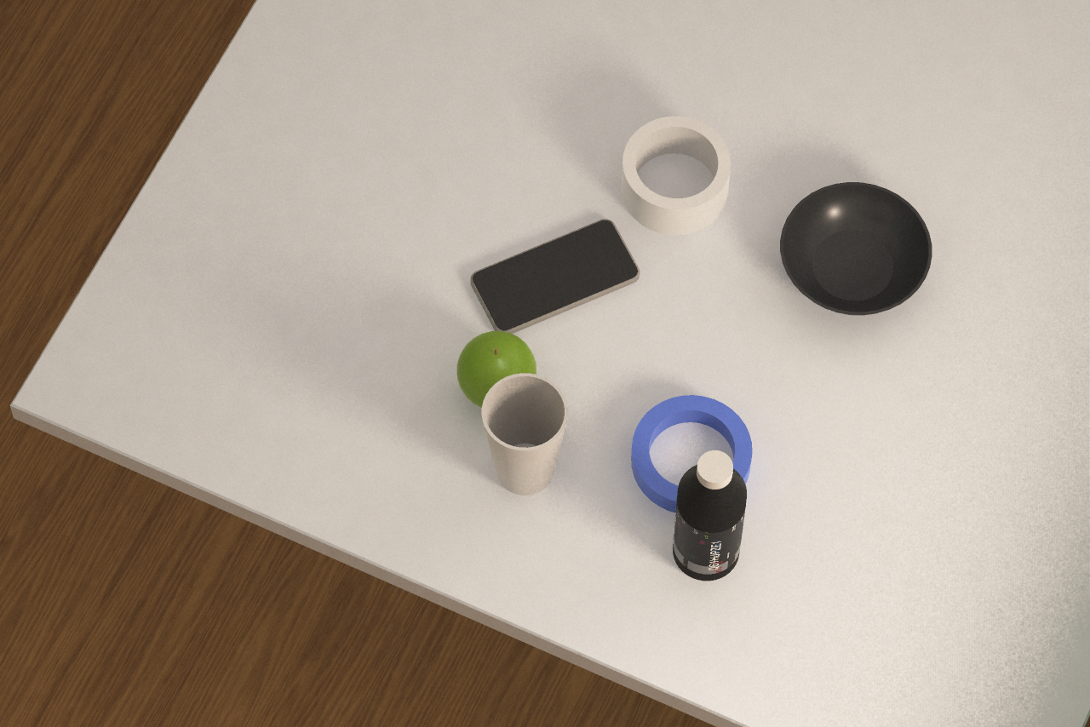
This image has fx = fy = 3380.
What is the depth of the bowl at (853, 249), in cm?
306.7
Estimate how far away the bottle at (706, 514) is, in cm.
284.1
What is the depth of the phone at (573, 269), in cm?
316.2
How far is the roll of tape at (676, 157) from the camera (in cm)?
315.1
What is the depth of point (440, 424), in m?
3.015
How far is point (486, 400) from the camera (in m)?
2.897
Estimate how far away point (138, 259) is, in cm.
309.0
